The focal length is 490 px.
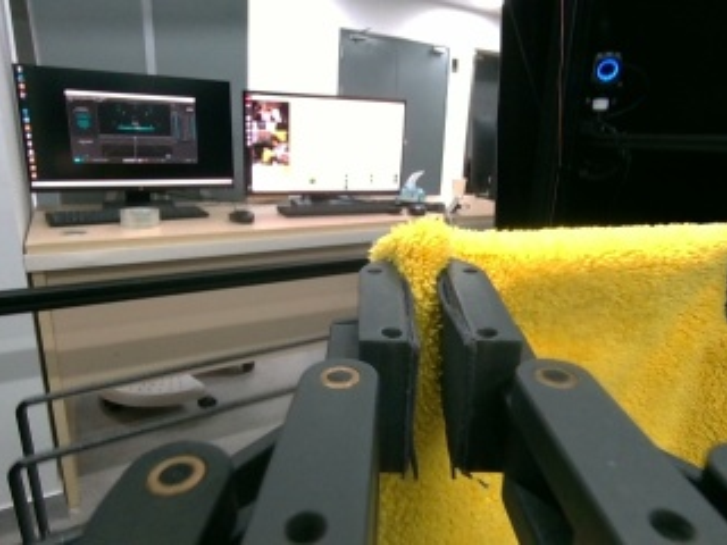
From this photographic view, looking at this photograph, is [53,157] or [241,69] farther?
[241,69]

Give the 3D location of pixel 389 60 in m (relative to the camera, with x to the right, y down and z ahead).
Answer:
(0.266, -2.152, 4.962)

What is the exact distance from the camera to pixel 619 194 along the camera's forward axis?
1.473 m

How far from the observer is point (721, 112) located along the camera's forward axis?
47.67 inches

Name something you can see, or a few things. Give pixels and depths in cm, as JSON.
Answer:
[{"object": "cloth", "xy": [614, 330], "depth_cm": 12.2}]

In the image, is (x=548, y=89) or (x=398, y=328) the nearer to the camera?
(x=398, y=328)

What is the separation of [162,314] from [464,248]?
137.9cm

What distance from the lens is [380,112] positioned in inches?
72.40

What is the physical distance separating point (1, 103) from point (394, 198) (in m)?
1.274

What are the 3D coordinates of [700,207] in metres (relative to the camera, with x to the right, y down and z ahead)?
(0.884, -0.170, 1.273)

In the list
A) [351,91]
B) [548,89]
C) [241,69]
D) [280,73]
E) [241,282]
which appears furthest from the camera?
[351,91]

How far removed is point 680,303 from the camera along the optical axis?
13.5cm

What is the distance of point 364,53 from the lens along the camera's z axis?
4.795 metres

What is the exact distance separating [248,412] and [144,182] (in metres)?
0.879

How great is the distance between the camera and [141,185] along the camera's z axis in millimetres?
1587

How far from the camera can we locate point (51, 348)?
1216 millimetres

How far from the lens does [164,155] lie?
62.97 inches

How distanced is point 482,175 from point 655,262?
7.931ft
